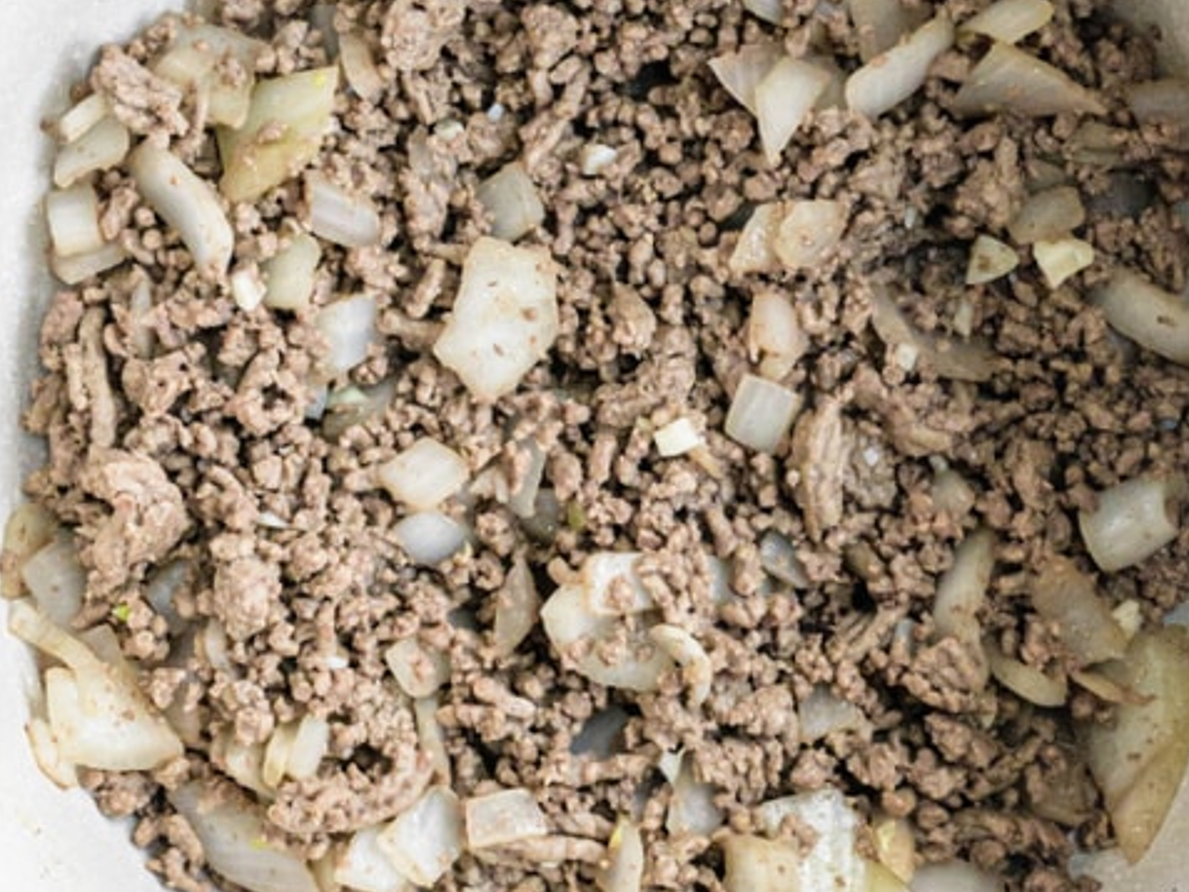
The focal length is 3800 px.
The distance between the camera and the spot at pixel (434,170) comes out to 650mm.
Looking through the camera, the cooked ground beef is about 635mm away.
The 3D distance between the spot at pixel (434,170) and the cooked ground beef seen at (596,514) comes to 65mm.
Along the camera's viewing axis, the diced onion seen at (1147,736) is 629mm out.
The range from the camera to the spot at pixel (547,434) is 642mm.
